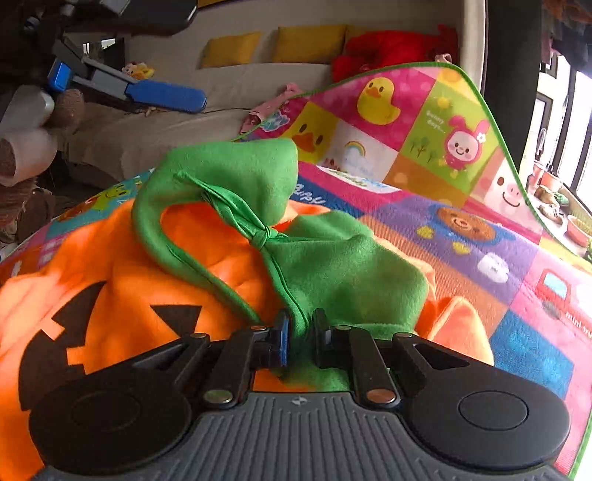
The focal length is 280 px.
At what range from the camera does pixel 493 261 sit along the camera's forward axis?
24.4cm

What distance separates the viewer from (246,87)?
50.24 inches

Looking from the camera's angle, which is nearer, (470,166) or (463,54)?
(470,166)

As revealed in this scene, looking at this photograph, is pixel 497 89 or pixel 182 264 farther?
pixel 497 89

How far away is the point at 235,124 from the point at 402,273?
102.7 cm

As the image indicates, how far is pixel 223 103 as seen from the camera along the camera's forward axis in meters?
1.362

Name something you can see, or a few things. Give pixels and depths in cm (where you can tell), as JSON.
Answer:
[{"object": "colourful play mat", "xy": [462, 241], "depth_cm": 27.1}, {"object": "orange pumpkin costume", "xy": [111, 266]}, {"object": "green collar", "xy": [333, 266], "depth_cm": 15.5}, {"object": "red plush", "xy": [389, 48], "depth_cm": 80.8}]

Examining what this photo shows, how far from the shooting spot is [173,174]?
143 mm

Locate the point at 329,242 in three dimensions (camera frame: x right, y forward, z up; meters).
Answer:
(0.018, 0.161, 0.005)

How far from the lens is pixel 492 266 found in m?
0.236

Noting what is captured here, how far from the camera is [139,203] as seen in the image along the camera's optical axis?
0.144m

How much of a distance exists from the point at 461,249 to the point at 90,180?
1939 mm

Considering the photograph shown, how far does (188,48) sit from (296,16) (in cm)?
86.3

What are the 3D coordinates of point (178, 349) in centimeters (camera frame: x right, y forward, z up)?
(-4.0, 8.1, -3.2)

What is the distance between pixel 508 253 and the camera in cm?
25.6

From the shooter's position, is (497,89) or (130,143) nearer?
(497,89)

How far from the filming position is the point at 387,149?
1.865ft

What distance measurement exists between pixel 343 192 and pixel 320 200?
0.037m
